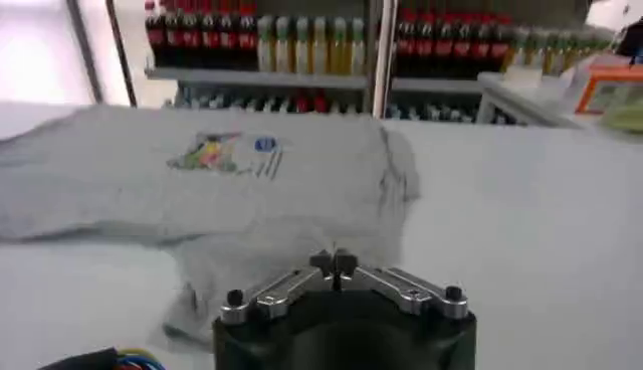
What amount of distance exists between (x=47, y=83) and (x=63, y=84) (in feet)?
0.33

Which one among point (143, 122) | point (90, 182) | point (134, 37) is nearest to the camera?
point (90, 182)

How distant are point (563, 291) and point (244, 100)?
4.810ft

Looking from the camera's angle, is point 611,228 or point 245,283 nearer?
point 245,283

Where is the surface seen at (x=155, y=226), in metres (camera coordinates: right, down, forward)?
(-0.162, 0.034, 0.314)

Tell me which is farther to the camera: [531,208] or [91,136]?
[91,136]

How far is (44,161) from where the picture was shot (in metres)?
0.43

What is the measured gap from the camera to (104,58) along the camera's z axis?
1.92 meters

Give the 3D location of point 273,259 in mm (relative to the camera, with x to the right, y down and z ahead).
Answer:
(-43, 57, 279)

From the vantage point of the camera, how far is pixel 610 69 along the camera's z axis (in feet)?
2.36

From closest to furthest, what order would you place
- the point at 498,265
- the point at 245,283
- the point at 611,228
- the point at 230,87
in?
the point at 245,283, the point at 498,265, the point at 611,228, the point at 230,87

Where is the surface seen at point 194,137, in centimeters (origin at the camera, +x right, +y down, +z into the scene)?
(-20.7, -8.5, 52.4)

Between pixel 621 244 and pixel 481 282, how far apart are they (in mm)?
168

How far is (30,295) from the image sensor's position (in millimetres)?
240

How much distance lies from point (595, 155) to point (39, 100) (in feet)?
9.05

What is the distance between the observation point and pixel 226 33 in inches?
49.71

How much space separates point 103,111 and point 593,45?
1624 millimetres

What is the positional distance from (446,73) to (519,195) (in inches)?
41.86

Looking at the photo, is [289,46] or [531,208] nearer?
[531,208]

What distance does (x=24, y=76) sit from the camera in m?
2.00

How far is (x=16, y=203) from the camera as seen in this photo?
1.123ft

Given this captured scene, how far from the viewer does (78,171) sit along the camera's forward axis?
41.1 cm

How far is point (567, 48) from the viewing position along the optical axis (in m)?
1.26
